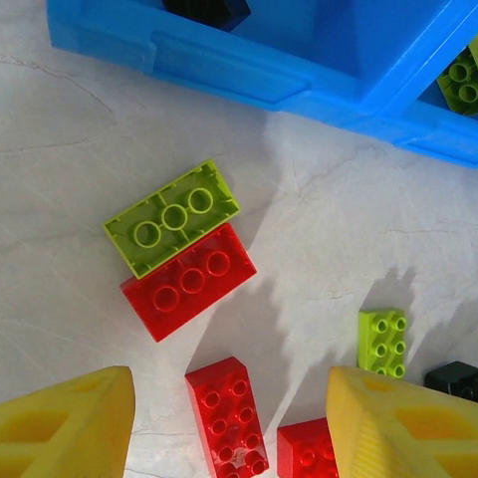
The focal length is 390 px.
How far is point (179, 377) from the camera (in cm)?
22.1
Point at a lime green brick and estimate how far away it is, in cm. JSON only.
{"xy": [190, 206], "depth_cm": 19.7}
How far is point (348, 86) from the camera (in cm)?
18.6
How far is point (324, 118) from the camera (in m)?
0.211
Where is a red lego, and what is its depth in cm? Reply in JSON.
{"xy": [219, 387], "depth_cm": 20.9}
